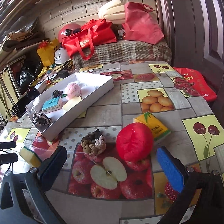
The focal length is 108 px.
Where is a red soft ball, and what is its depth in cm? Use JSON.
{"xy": [134, 142], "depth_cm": 16.1}
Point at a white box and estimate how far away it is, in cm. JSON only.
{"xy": [94, 97], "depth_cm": 32.9}
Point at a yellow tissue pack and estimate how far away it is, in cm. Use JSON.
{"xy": [154, 125], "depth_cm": 20.8}
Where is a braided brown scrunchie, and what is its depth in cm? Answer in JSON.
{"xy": [94, 143], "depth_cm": 21.8}
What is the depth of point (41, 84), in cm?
51.2
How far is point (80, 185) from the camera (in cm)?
16.5
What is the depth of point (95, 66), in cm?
62.3
